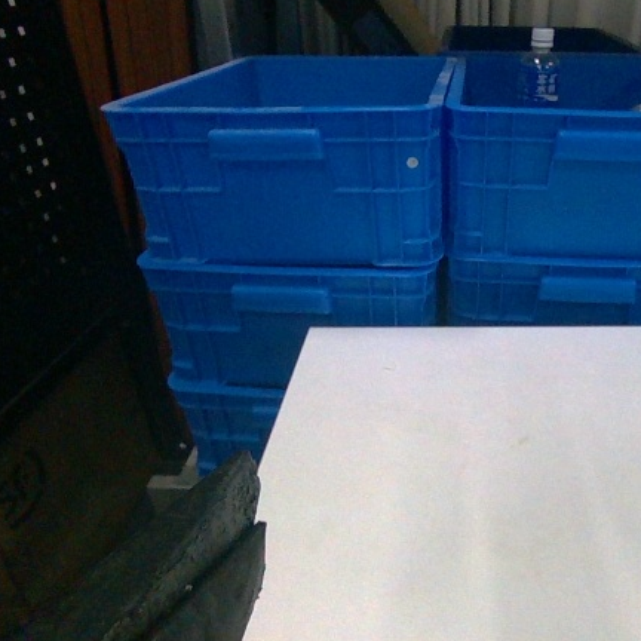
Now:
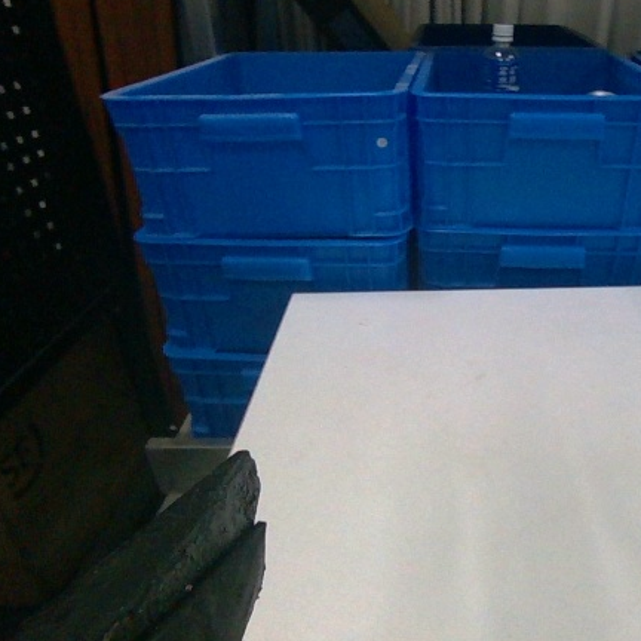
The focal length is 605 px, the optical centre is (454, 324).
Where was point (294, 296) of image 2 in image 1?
[311, 329]
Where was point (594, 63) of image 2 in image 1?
[640, 71]
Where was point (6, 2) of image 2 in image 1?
[10, 1]
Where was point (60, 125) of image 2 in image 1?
[67, 131]
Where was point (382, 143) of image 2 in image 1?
[412, 163]
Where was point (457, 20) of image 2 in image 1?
[484, 21]
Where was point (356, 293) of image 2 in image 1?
[380, 328]
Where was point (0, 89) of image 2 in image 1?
[2, 94]
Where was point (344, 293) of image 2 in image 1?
[367, 328]
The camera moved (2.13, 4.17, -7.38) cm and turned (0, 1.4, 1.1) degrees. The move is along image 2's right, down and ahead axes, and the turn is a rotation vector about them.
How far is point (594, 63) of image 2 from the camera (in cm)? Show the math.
Same point in image 1: (640, 71)
Lens distortion: small
Corrected for the turn = (640, 71) rotated by (0, -1.4, -1.1) degrees = (619, 69)
Disparity in x = 619 - 594 = 25 px
Pixels from centre = 619 - 454 = 165 px
Depth = (focal length × move right - pixels from centre × move ahead) / disparity = (605 × 2.13 - 165 × (-7.38)) / 25 = (1288.65 - (-1217.7)) / 25 = 2506.35 / 25 = 100.3 cm
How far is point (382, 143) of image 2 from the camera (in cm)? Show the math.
Same point in image 1: (412, 163)
Lens distortion: small
Corrected for the turn = (412, 163) rotated by (0, -1.4, -1.1) degrees = (394, 164)
Disparity in y = 164 - 143 = 21 px
Pixels from centre = 164 - 324 = -160 px
Depth = (focal length × move down - pixels from centre × move ahead) / disparity = (605 × 4.17 - (-160) × (-7.38)) / 21 = (2522.85 - 1180.8) / 21 = 1342.05 / 21 = 63.9 cm
